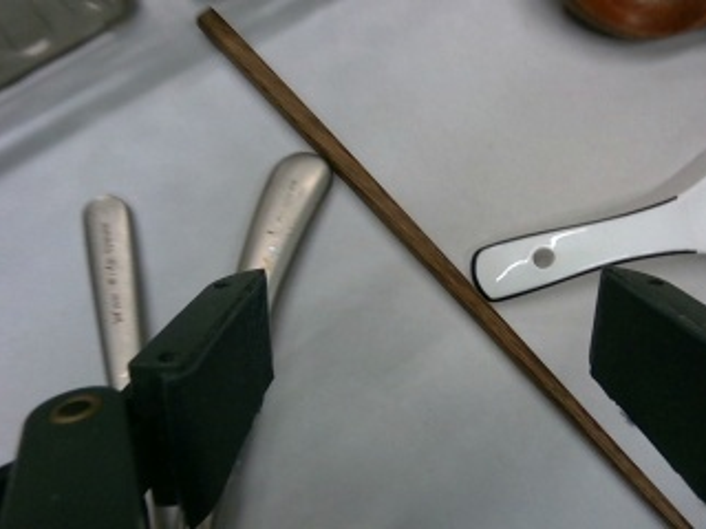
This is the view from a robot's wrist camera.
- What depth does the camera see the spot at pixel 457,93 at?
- about 0.161 m
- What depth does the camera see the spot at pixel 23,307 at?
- about 0.142 m
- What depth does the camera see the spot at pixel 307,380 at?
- about 0.140 m
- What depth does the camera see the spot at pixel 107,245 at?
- about 0.144 m
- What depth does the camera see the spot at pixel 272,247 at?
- about 0.143 m
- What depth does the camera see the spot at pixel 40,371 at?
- about 0.139 m
